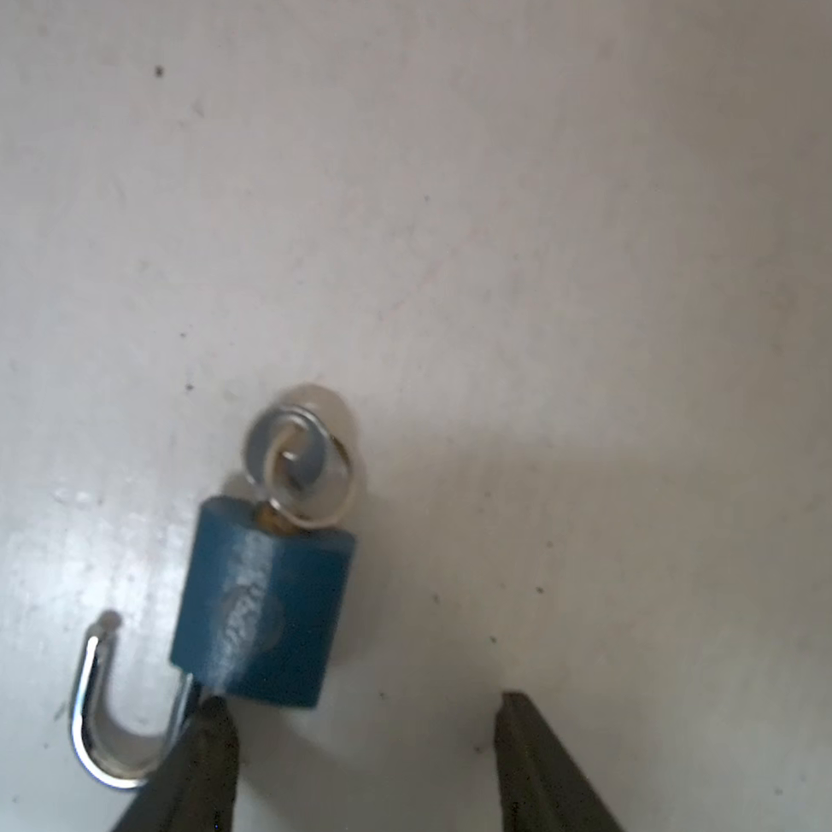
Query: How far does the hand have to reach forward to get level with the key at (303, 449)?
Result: 1.8cm
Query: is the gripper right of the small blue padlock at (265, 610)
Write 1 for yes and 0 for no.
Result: 1
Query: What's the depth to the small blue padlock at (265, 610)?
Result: 8.5cm
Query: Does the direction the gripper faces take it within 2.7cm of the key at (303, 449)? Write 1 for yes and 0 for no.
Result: 0
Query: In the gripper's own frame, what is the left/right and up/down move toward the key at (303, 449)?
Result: 0.9cm left and 3.8cm up
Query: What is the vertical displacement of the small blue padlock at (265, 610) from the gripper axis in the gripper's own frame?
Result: 2.3cm up
